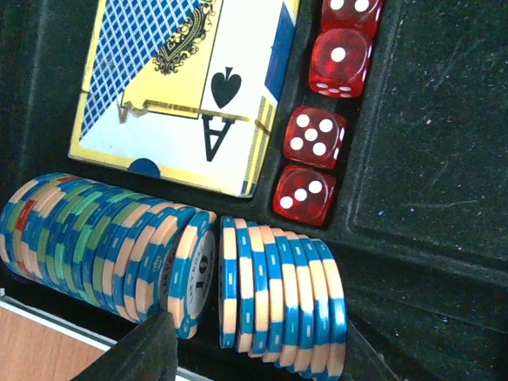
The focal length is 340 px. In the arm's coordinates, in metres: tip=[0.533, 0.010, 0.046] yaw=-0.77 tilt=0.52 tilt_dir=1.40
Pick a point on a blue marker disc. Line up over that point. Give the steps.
Blue marker disc: pixel (194, 261)
Spot straight below the gripper: (253, 334)
Error right in the picture ≈ -0.016 m
Error up in the picture ≈ 0.021 m
Picture right, in the arm's axes = (cos(yaw), sin(yaw)) = (cos(-0.77), sin(-0.77)) = (0.718, -0.696)
Picture up, in the arm's axes = (-sin(yaw), cos(yaw)) = (0.696, 0.718)
Move = error right × picture right + error up × picture up = -0.016 × (0.718, -0.696) + 0.021 × (0.696, 0.718) = (0.003, 0.026) m
Target = tip + move = (0.533, 0.010) + (0.003, 0.026) = (0.536, 0.036) m
Length of the move = √(0.003² + 0.026²) = 0.026 m
Lined up before the move (within 0.02 m)? 0.026 ≥ 0.02, so no
